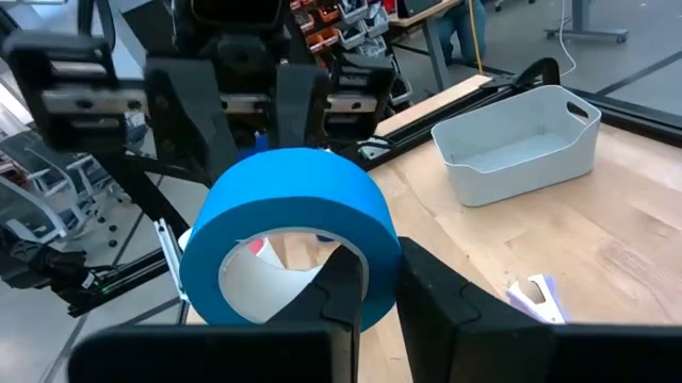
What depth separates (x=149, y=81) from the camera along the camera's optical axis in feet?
0.493

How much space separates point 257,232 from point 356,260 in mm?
26

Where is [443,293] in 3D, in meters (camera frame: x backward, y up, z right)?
(-0.069, -0.020, 0.020)

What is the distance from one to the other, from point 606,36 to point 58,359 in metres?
4.272

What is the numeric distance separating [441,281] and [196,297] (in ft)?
0.215

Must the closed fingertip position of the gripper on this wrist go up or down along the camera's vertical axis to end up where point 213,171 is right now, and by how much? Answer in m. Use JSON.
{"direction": "up", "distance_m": 0.028}

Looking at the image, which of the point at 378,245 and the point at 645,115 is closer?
the point at 378,245

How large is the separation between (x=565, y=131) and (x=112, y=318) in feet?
8.812

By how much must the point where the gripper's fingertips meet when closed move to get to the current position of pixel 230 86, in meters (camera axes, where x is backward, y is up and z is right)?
(-0.076, 0.076, -0.071)

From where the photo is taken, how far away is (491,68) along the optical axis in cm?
288.3

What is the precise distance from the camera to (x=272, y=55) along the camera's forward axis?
18.7 centimetres

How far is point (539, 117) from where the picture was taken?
1.750 ft

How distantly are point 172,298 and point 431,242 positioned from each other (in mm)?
2143

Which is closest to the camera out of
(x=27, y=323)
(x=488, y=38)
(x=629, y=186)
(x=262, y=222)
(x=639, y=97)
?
(x=262, y=222)

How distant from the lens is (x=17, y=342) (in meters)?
2.474

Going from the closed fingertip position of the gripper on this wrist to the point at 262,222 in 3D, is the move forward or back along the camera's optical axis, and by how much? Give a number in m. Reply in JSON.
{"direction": "back", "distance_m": 0.026}

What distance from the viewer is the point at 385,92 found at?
216 mm

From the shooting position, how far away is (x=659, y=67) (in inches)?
77.78

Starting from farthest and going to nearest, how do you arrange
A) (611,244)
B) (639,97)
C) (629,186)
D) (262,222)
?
(639,97)
(629,186)
(611,244)
(262,222)

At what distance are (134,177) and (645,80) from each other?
8.367ft

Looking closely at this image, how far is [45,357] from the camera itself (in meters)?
2.175

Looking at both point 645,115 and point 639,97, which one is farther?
point 639,97

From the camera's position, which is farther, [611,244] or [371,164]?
[371,164]

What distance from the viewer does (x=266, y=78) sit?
0.187 metres

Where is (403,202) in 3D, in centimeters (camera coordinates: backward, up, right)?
(-56.5, -1.4, 9.9)

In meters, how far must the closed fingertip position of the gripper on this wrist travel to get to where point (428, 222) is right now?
0.412

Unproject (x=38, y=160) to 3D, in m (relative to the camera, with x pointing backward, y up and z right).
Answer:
(-3.377, 0.334, -3.004)
